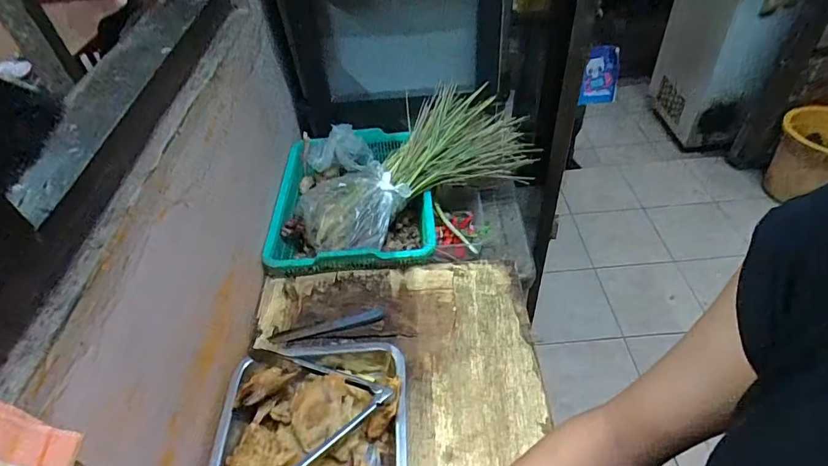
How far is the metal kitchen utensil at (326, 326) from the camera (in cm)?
73.7
